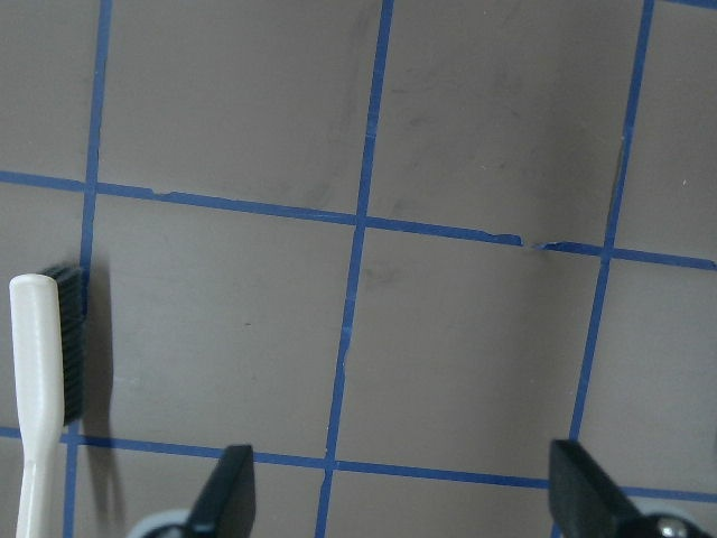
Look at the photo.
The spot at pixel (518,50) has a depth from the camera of 466 mm.
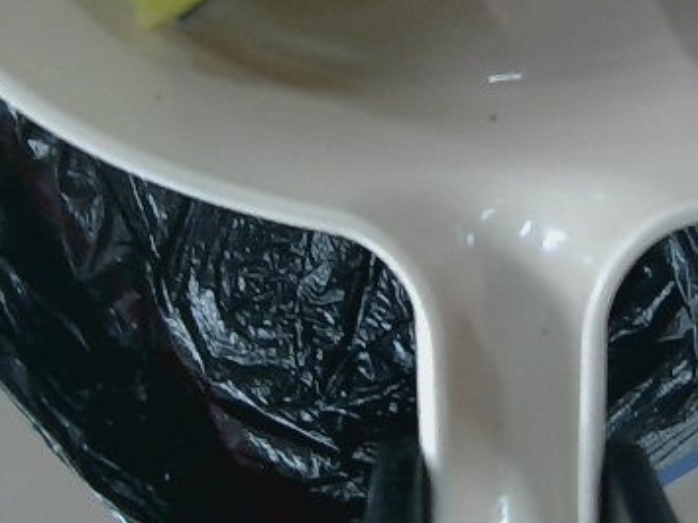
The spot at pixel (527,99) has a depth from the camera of 180 mm.
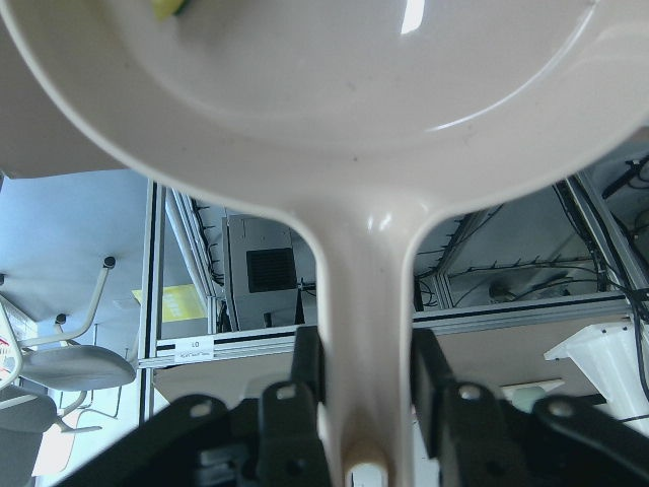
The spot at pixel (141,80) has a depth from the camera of 171 mm.
